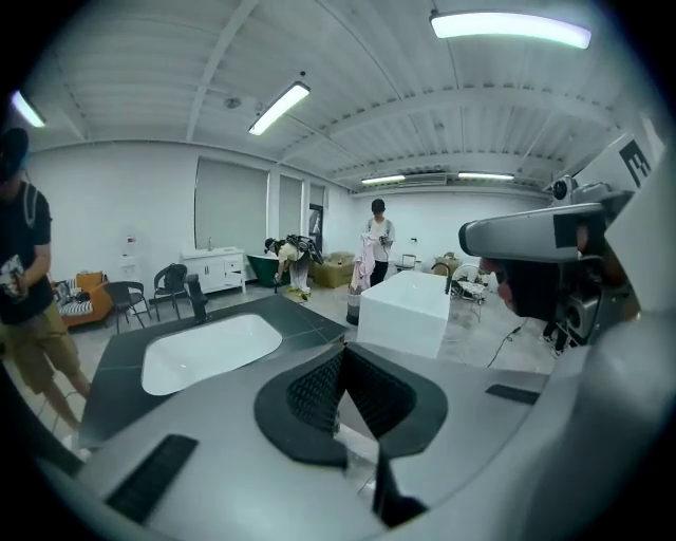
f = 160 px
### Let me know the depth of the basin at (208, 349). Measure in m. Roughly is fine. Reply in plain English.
Looking through the camera, the basin at (208, 349) is about 0.4 m away.

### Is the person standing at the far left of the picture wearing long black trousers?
No, the person at the far left is wearing tan shorts.

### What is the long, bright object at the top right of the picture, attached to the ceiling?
It is a ceiling light.

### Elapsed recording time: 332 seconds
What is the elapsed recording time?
The elapsed recording time is 332 seconds.

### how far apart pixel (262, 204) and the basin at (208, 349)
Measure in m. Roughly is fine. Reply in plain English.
The 3D distance between pixel (262, 204) and the basin at (208, 349) comes to 3.6 m.

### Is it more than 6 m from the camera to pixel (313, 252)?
No

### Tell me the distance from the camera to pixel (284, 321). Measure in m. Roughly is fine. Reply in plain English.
The distance from the camera to pixel (284, 321) comes out to 0.6 m.

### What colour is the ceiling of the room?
The ceiling is white.

